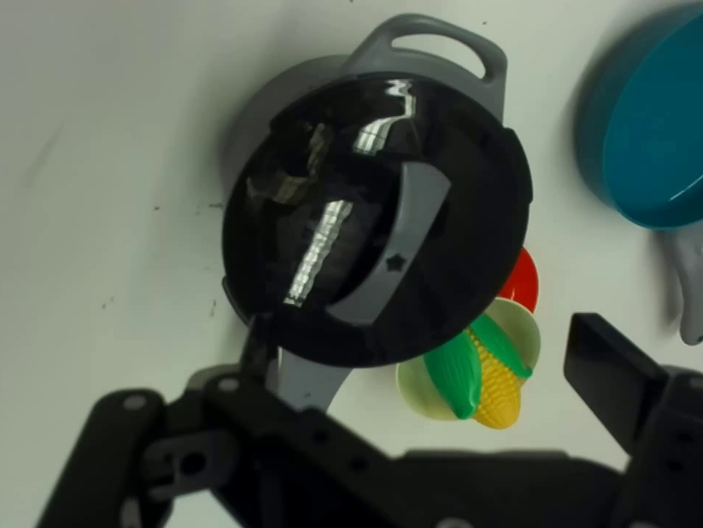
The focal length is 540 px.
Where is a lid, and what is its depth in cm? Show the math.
Location: (474, 242)
Edges: (307, 358), (444, 86)
Size in pixels = √((444 - 307)² + (358 - 86)²) = 305 px
Real size ≈ 10.5 cm
Distance = focal length · real size / size in pixels = 540 · 10.5 / 305 = 18.6 cm
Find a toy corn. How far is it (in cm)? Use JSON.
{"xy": [496, 382], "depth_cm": 27.0}
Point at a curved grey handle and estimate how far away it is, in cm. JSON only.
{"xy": [390, 256], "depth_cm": 17.8}
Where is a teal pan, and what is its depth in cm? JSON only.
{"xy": [685, 118], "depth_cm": 29.2}
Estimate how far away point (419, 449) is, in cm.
36.0
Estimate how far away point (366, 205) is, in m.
0.175
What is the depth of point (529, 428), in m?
0.376
